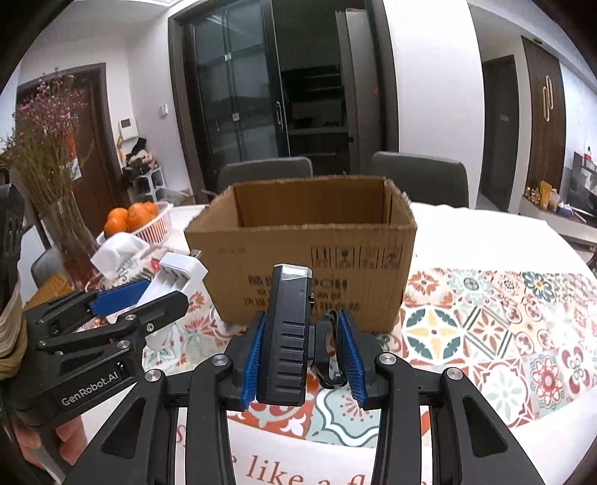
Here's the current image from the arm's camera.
(1) Which one's nearer, the spot at pixel (320, 366) or the spot at pixel (420, 208)?
Solution: the spot at pixel (320, 366)
(2) Estimate the distance between the camera and the spot at pixel (213, 77). Roughly is fine.
Solution: ~122 cm
(3) If you measured straight from the spot at pixel (378, 244) to the spot at pixel (320, 366) with a ruler, what would you get? Roughly is fine.
Solution: ~12 cm
(4) From the camera, how far is the spot at pixel (174, 152)? Roughly is fine.
Solution: ~152 cm
(5) Does the gap between the lens and the spot at pixel (141, 150) exceed 320 cm? Return a boolean.
Solution: false
(6) Quick check: how far is the spot at pixel (213, 77) from the spot at pixel (420, 208)? Roughly is fine.
Solution: ~168 cm
(7) Quick one: the spot at pixel (233, 257) or the spot at pixel (378, 244), which is farther out from the camera?
Solution: the spot at pixel (233, 257)
(8) What's the straight distance from the spot at pixel (233, 257) over to the spot at pixel (141, 150)? Roughly is fine.
Solution: ~207 cm
